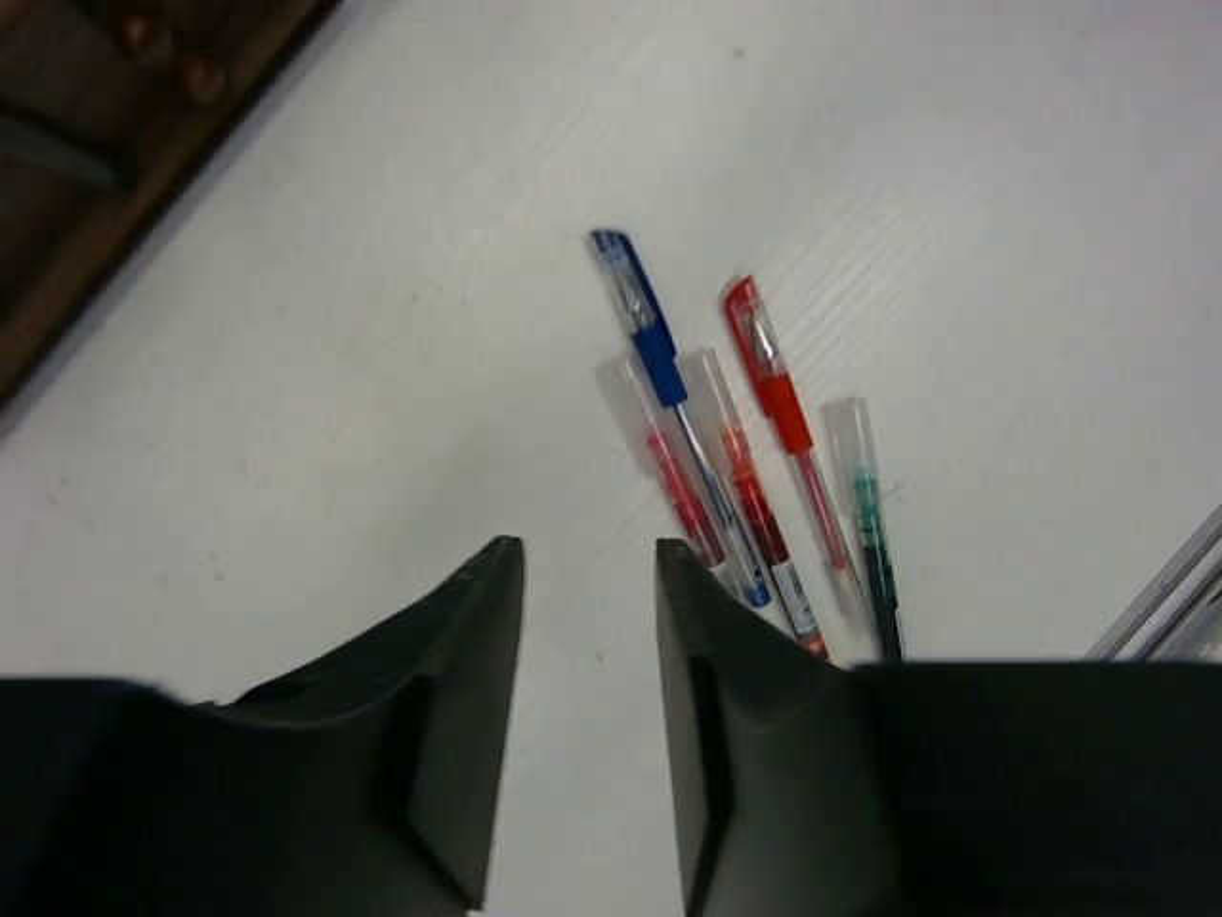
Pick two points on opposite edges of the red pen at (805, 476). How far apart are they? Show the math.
Real size ≈ 14.0 cm
Opposite edges: (733, 280), (859, 620)
Size in pixels = √((859 − 733)² + (620 − 280)²) = 363 px
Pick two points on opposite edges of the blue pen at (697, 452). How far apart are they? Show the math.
Real size ≈ 14.8 cm
Opposite edges: (606, 230), (761, 606)
Size in pixels = √((761 − 606)² + (606 − 230)²) = 407 px
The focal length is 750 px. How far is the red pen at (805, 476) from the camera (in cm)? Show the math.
Distance from the camera = focal length × real size / size in pixels = 750 × 14.0 / 363 = 28.9 cm
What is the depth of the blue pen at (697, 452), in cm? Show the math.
Distance from the camera = focal length × real size / size in pixels = 750 × 14.8 / 407 = 27.3 cm
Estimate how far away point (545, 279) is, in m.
0.256
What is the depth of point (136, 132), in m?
0.209
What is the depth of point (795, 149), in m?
0.259
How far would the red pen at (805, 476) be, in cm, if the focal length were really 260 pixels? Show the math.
Distance from the camera = focal length × real size / size in pixels = 260 × 14.0 / 363 = 10.0 cm
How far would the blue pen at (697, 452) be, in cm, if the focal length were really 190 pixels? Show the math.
Distance from the camera = focal length × real size / size in pixels = 190 × 14.8 / 407 = 6.9 cm
